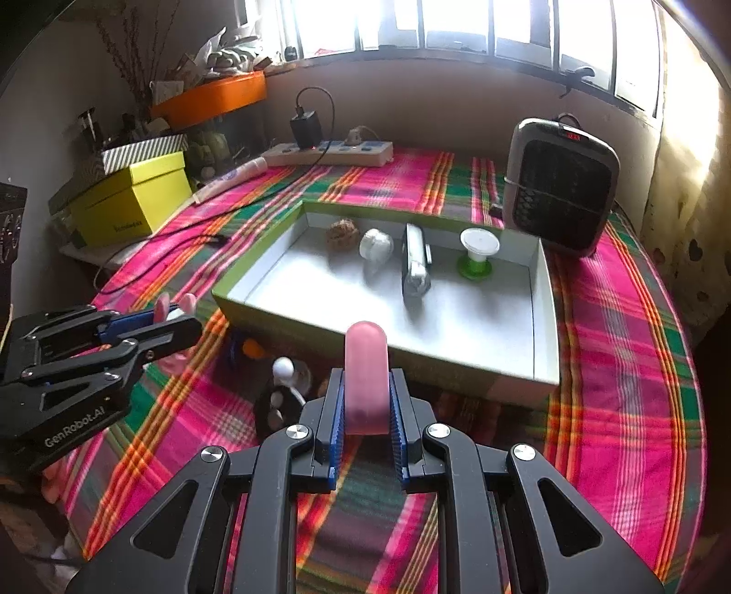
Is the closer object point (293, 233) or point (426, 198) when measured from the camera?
point (293, 233)

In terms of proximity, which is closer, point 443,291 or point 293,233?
point 443,291

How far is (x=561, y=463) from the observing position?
121 millimetres

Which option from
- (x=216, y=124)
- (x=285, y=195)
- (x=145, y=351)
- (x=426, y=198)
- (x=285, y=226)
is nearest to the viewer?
(x=145, y=351)

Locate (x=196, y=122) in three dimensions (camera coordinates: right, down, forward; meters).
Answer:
(-0.345, -0.379, 0.411)

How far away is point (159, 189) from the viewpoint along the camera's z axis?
36.4 centimetres

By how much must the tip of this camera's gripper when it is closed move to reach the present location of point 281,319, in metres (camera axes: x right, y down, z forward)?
(-0.053, -0.028, 0.044)

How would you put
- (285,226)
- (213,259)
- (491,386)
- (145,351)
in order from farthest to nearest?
(213,259) > (285,226) > (491,386) > (145,351)

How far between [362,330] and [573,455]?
0.519 ft

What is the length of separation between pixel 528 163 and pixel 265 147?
2.040 ft

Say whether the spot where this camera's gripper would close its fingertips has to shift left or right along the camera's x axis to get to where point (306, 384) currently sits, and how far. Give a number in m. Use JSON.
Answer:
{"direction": "left", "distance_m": 0.036}

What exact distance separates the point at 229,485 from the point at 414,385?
0.13 metres

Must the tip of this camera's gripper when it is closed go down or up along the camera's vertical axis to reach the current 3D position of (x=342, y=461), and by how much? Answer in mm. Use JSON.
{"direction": "down", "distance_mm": 52}

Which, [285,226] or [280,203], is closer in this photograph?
[285,226]

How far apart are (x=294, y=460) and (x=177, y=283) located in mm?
281

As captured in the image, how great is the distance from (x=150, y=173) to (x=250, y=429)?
451mm

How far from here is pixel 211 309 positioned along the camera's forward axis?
0.760 ft

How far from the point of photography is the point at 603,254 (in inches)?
9.79

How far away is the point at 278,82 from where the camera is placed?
48.9cm

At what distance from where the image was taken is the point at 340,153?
428mm

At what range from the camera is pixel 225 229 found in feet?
1.08

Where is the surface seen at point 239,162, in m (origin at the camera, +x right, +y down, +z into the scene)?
(-0.282, -0.326, 0.533)

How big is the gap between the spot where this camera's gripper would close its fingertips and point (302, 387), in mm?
51

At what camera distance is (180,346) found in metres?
0.13

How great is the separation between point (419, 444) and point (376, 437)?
87mm

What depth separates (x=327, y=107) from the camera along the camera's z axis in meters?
0.51

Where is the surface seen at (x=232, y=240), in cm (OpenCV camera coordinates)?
(-15.9, -8.0, 30.9)
